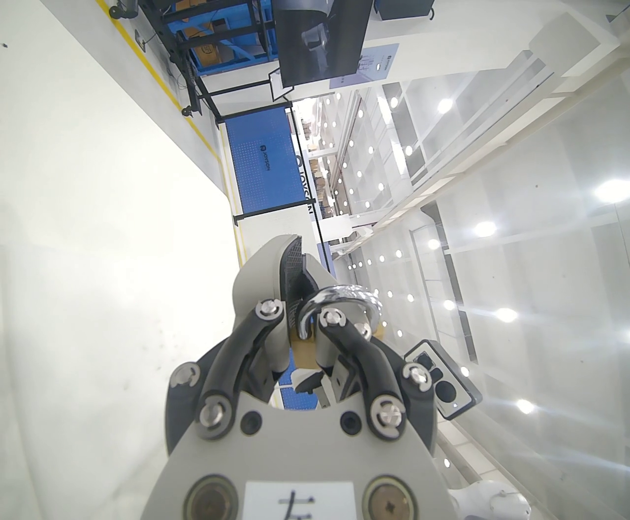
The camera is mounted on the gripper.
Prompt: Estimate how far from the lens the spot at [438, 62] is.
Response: around 9.8 ft

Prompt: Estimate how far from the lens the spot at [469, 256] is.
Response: around 21.8 ft

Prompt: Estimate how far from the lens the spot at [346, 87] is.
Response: around 10.4 ft

